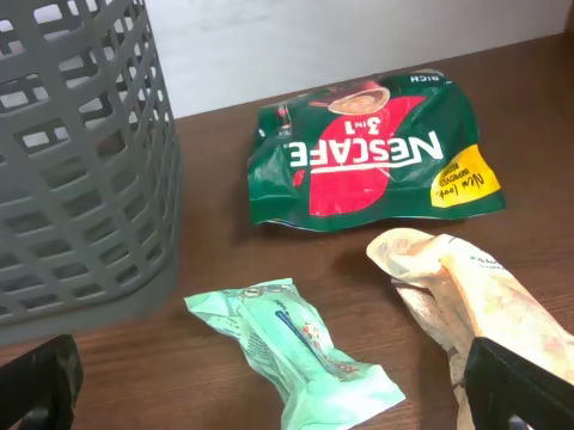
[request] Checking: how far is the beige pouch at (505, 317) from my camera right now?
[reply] 222 mm
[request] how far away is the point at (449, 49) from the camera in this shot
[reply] 607 mm
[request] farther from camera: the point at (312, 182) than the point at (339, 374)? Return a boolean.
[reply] true
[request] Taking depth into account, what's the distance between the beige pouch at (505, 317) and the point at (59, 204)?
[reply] 264 mm
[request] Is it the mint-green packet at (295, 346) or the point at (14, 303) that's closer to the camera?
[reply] the mint-green packet at (295, 346)
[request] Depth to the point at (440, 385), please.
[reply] 236 mm
